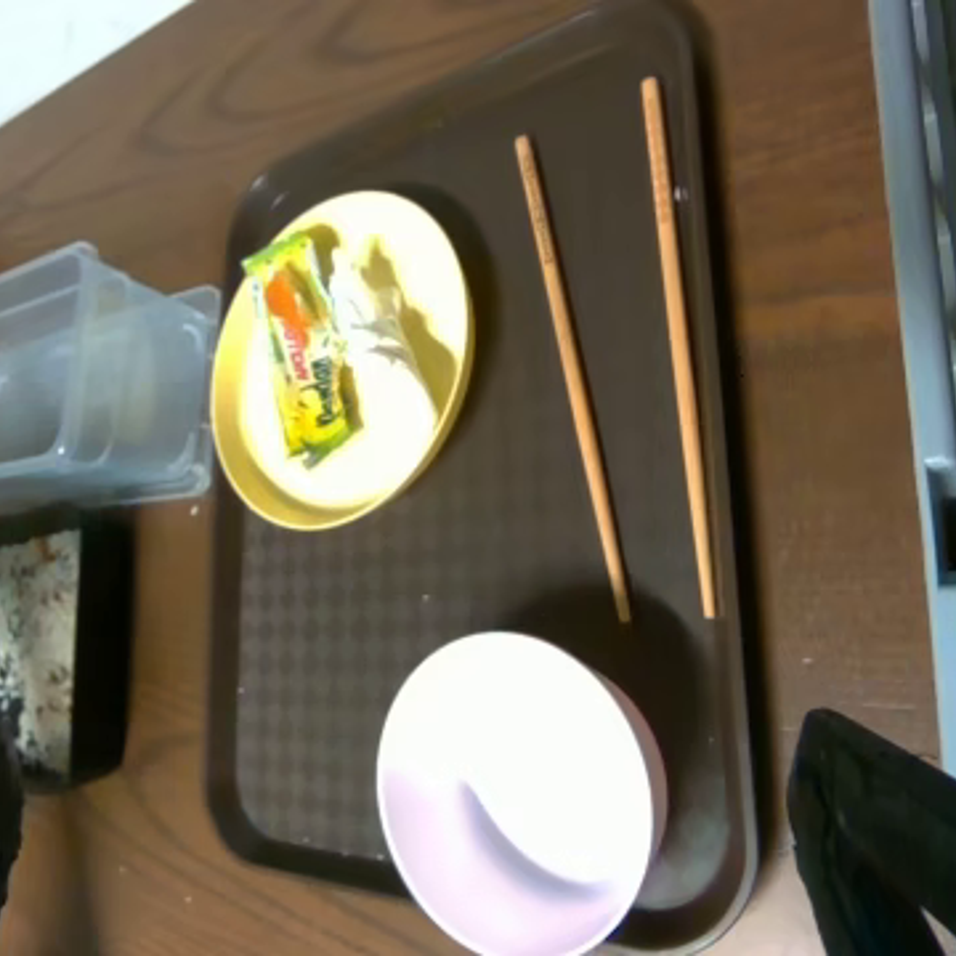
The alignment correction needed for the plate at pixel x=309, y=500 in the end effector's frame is 0.046 m left and 0.139 m down.
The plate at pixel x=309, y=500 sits 0.383 m from the gripper's fingertips.
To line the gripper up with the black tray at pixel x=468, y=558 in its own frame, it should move 0.036 m right and 0.134 m down.
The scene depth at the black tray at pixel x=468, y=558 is 0.406 m.
